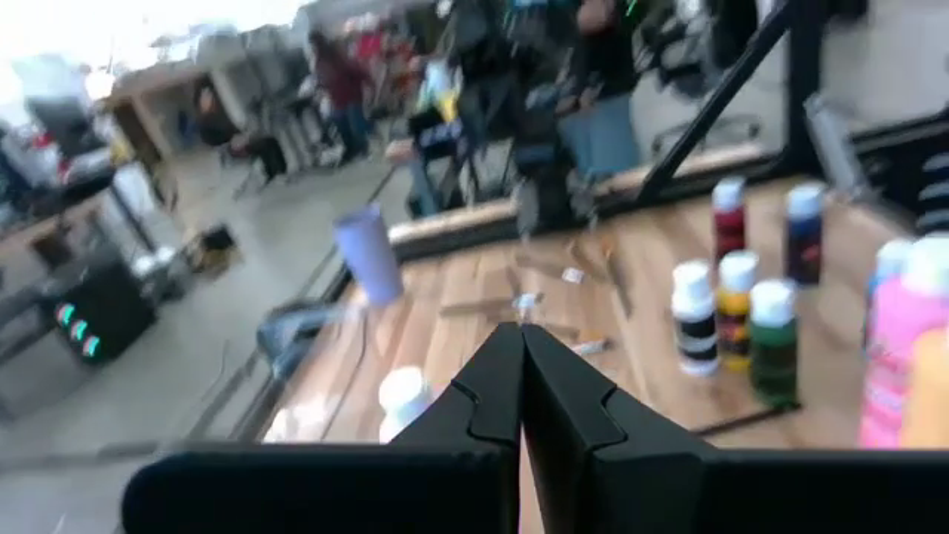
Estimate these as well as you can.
Which item is closer to the fingertips of the robot's gripper, the tall pink bottle near <911, 303> or the white cap near <739, 261>?
Answer: the tall pink bottle
With the tall pink bottle near <911, 303> as the goal, is the required motion of the paint bottle near <693, 295> to the left or to the right in the image?
Answer: right
Which way does the paint bottle near <693, 295> need to move relative to the camera to reach the tall pink bottle near <911, 303>, farther or closer?
Answer: closer
